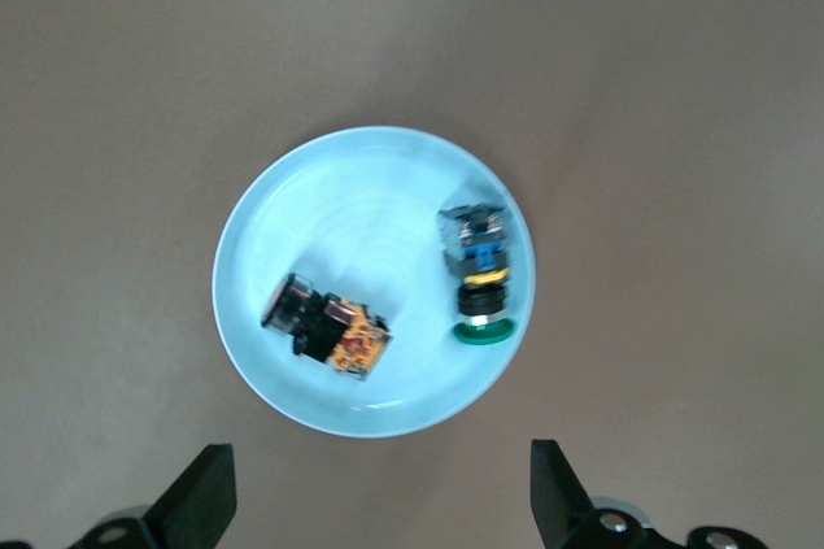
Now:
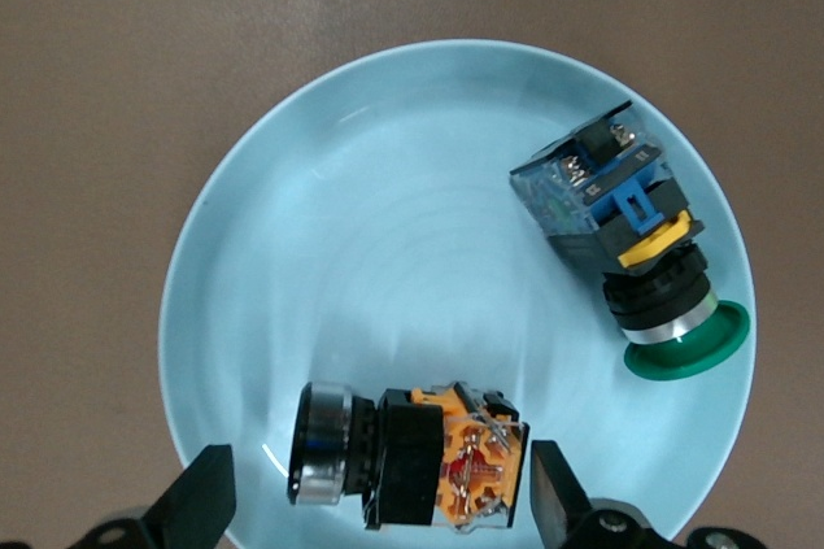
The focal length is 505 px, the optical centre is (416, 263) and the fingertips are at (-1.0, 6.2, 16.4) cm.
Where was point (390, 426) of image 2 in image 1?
[325, 309]
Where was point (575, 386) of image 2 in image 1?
[425, 330]
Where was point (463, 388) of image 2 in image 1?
[367, 308]
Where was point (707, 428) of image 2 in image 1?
[480, 374]
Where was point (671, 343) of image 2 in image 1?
[477, 327]
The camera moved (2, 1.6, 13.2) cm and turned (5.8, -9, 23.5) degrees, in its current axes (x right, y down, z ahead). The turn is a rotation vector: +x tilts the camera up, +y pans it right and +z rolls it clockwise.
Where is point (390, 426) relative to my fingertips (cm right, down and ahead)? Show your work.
Match in image 1: (325, 309)
Lens distortion: small
Corrected for the turn = (325, 309) rotated by (-5.8, 9, -23.5) degrees = (439, 376)
Parallax in y = 376 − 426 = -50 px
Pixels from centre = 376 − 263 = 113 px
Depth = (focal length × move down − pixels from centre × move ahead) / parallax = (505 × 1.6 − 113 × 13.2) / (-50) = (808 − 1491.6) / (-50) = -683.6 / (-50) = 13.7 cm
Right of the camera = (x − centre x) × depth / focal length = (390 − 416) × 13.7 / 505 = -0.7 cm
Down from the camera = (y − centre y) × depth / focal length = (426 − 263) × 13.7 / 505 = 4.4 cm
Offset = (right, down, depth) − fingertips = (-0.7, 4.4, 13.7) − (-1.0, 6.2, 16.4) = (0.3, -1.8, -2.7) cm
Between the fingers? no
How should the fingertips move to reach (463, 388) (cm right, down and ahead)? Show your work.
Match in image 1: (367, 308)
Lens distortion: small
Corrected for the turn = (367, 308) rotated by (-5.8, 9, -23.5) degrees = (477, 359)
Parallax in y = 359 − 388 = -29 px
Pixels from centre = 359 − 263 = 96 px
Depth = (focal length × move down − pixels from centre × move ahead) / parallax = (505 × 1.6 − 96 × 13.2) / (-29) = (808 − 1267.2) / (-29) = -459.2 / (-29) = 15.8 cm
Right of the camera = (x − centre x) × depth / focal length = (463 − 416) × 15.8 / 505 = 1.5 cm
Down from the camera = (y − centre y) × depth / focal length = (388 − 263) × 15.8 / 505 = 3.9 cm
Offset = (right, down, depth) − fingertips = (1.5, 3.9, 15.8) − (-1.0, 6.2, 16.4) = (2.5, -2.3, -0.6) cm
Between the fingers? no
